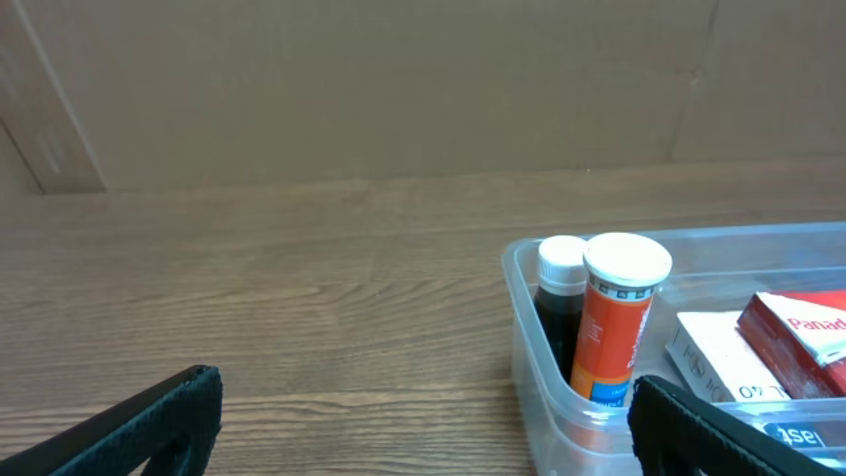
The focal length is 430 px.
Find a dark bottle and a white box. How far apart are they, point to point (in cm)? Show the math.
Dark bottle: at (557, 299), depth ≈ 22.7 cm
White box: at (721, 357), depth ≈ 25.4 cm
Gap across the image ≈ 11.4 cm
Depth gap = 25.4 − 22.7 = 2.7 cm
Total distance = √(gap across the image² + depth gap²) = √(11.4² + 2.7²) = 11.7 cm
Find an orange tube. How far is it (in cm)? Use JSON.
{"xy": [616, 316], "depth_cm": 18.1}
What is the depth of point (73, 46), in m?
0.499
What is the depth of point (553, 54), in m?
0.527
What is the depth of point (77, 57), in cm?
50.6
